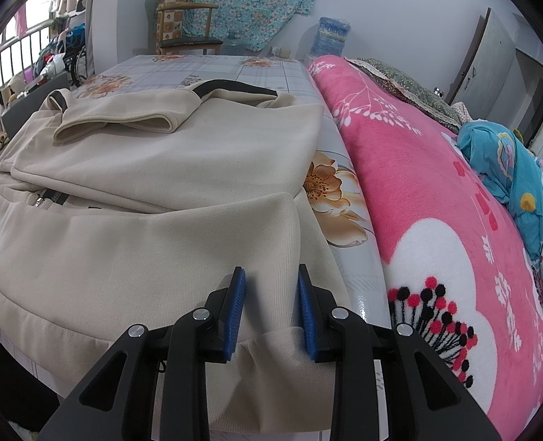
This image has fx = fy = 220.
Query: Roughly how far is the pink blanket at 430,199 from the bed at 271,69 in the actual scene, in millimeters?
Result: Roughly 461 mm.
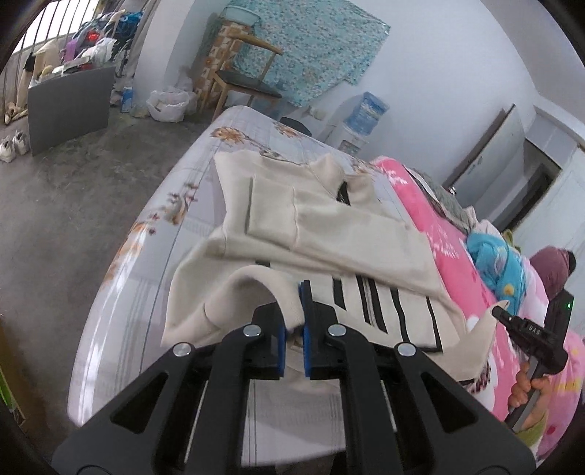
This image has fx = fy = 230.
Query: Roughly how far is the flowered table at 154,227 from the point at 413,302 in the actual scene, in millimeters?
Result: Roughly 415 mm.
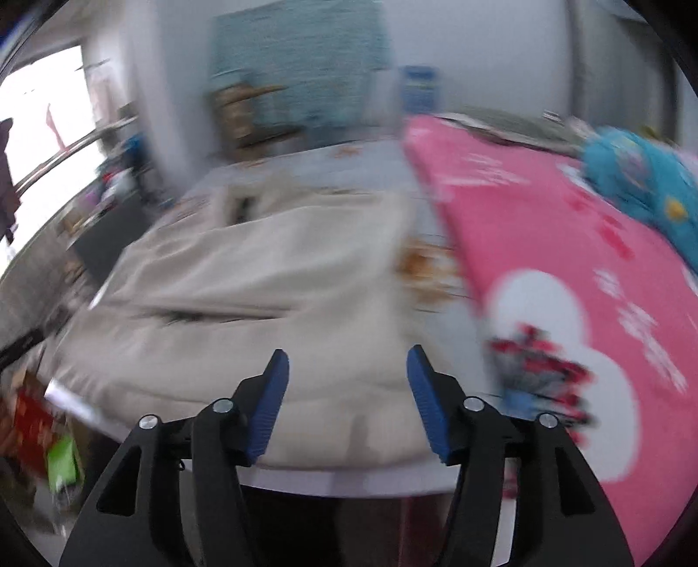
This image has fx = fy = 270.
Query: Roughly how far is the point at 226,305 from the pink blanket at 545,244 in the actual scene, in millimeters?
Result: Roughly 351 mm.
